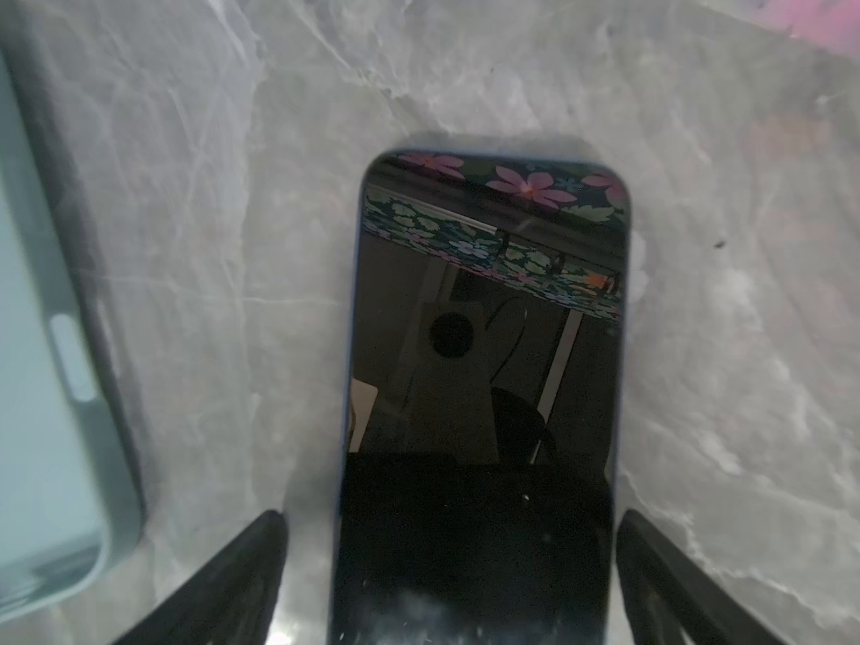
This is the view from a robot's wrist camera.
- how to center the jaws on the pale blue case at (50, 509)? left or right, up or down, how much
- left 11 centimetres, then up 0 centimetres
